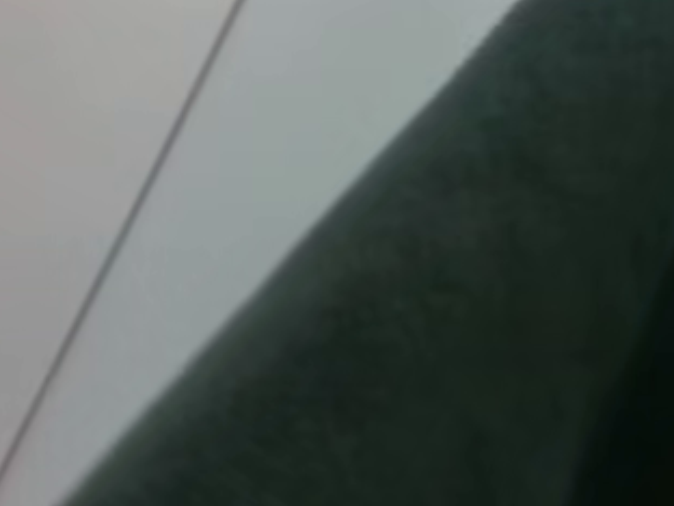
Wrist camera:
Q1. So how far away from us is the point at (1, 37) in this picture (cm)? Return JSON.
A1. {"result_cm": 57.5}

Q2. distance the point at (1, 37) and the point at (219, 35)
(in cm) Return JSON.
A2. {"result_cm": 11.3}

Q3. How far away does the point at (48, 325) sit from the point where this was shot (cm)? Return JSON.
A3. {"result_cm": 60.4}

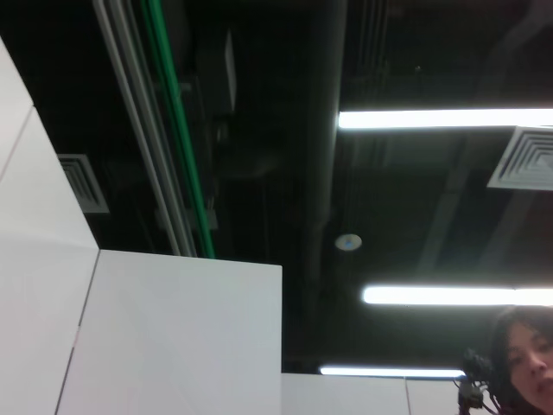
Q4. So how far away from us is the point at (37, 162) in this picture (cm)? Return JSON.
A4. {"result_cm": 89.0}

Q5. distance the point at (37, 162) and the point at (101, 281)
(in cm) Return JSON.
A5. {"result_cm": 28.4}

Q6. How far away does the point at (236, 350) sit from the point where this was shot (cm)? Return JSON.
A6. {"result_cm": 98.8}

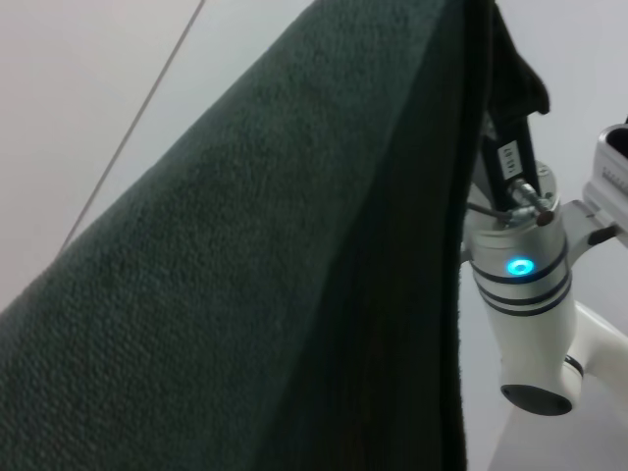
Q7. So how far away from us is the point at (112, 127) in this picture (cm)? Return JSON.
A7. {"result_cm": 56.9}

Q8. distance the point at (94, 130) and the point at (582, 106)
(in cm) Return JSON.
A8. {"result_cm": 64.2}

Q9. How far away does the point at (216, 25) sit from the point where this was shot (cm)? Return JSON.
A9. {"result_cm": 64.4}

